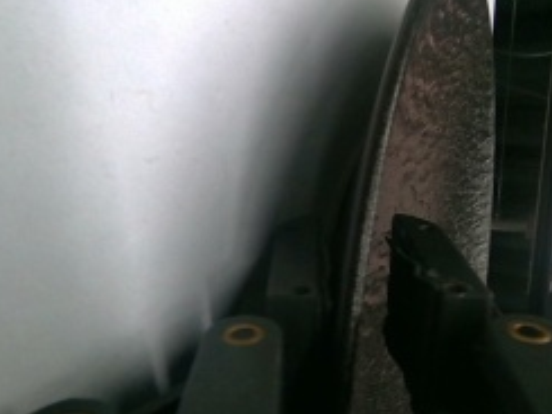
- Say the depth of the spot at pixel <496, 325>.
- Roughly 6.8 cm from the viewpoint.
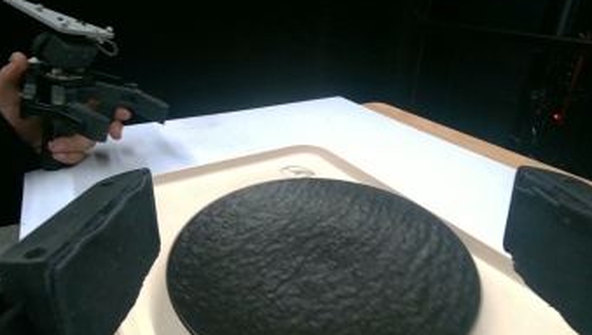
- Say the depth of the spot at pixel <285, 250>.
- Roughly 28.7 cm from the viewpoint.
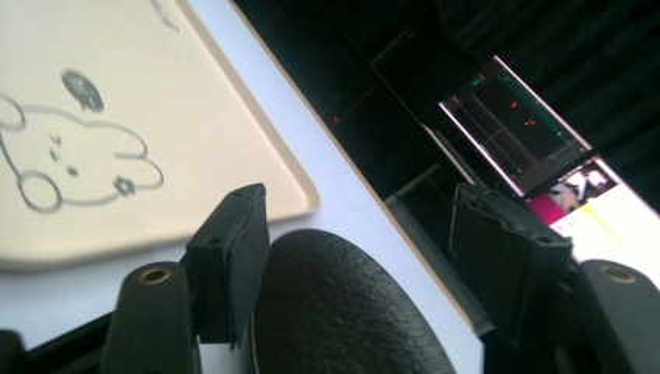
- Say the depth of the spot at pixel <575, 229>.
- Roughly 147.4 cm from the viewpoint.
